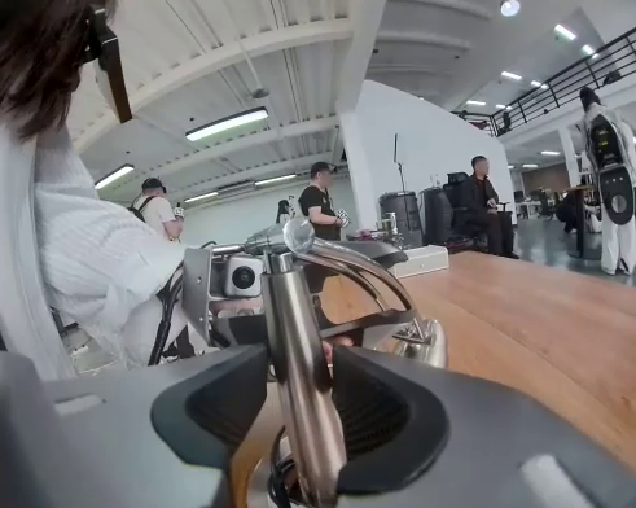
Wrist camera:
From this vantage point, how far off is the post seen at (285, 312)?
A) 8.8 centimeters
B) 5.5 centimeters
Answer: A
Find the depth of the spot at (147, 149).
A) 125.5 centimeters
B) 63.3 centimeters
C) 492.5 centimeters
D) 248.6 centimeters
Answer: D
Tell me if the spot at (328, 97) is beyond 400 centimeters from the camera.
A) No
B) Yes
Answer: A
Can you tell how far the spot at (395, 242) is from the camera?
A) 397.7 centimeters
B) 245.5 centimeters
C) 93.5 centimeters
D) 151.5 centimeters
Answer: D
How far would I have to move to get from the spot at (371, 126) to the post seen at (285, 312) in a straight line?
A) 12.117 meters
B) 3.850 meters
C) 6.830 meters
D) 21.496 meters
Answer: B
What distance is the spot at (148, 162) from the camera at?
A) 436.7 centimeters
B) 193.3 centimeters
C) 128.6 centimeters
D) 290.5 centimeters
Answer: D
